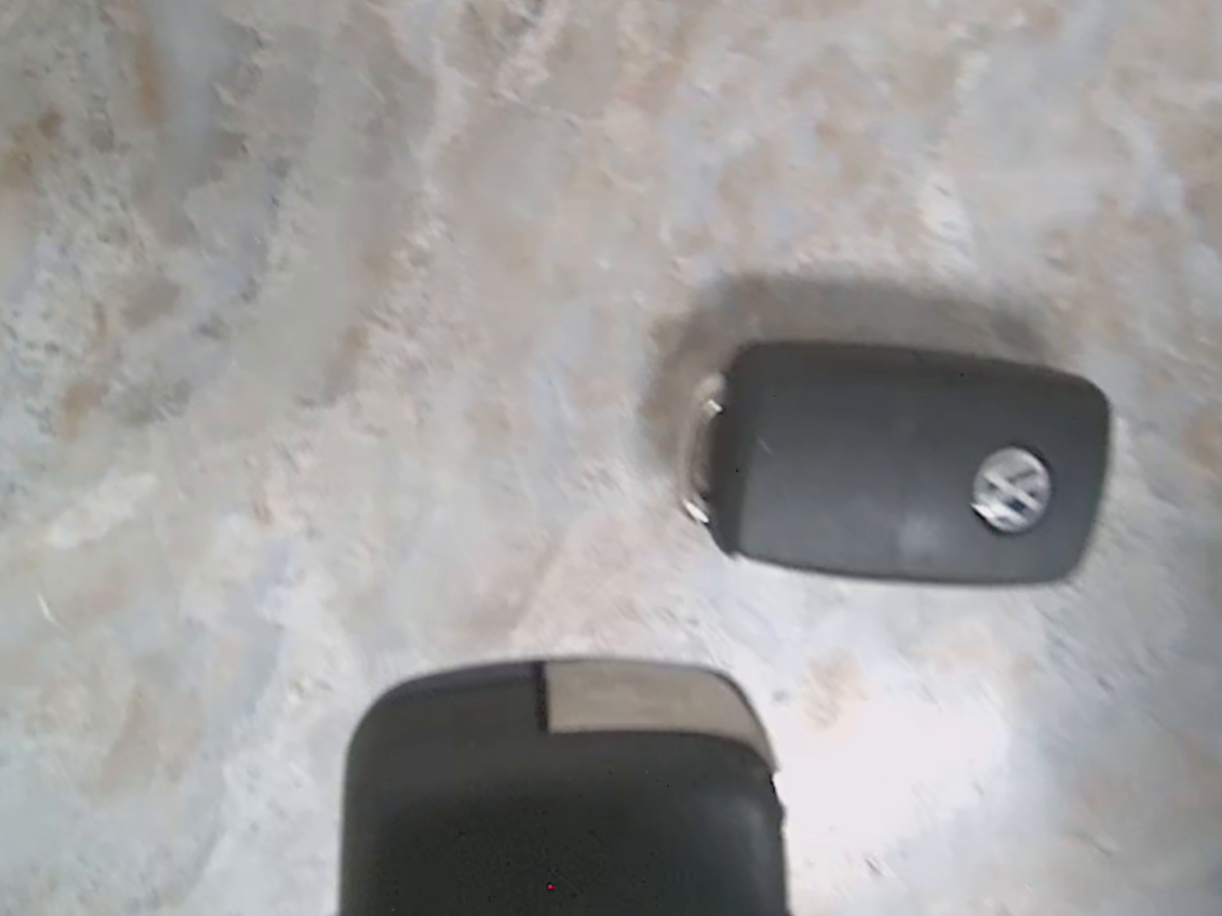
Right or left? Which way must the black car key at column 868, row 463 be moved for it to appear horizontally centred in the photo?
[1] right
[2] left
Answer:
[2]
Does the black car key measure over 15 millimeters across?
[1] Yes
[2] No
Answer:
[1]
